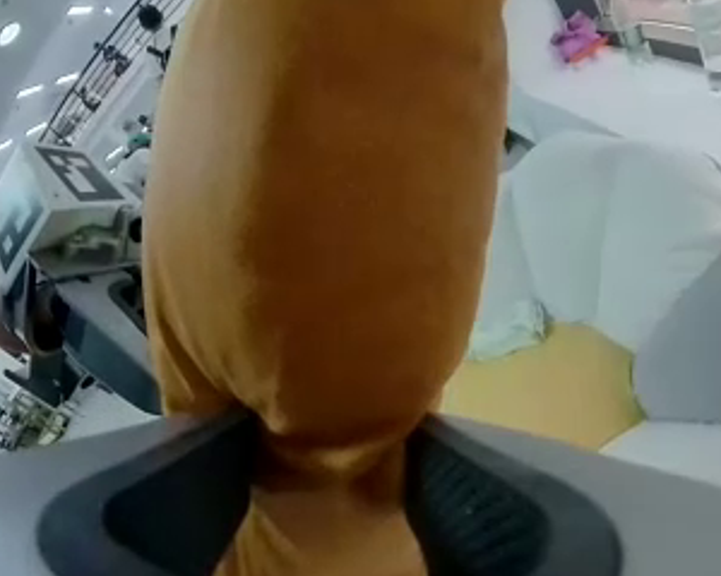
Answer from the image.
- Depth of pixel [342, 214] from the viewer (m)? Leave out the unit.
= 0.085
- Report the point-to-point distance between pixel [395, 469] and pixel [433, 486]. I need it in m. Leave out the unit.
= 0.015
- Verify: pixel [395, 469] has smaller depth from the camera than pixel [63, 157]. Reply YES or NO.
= YES
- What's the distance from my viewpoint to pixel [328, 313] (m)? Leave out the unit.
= 0.092
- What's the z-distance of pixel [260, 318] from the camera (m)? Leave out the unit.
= 0.092
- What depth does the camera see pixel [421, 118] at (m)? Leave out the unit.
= 0.081
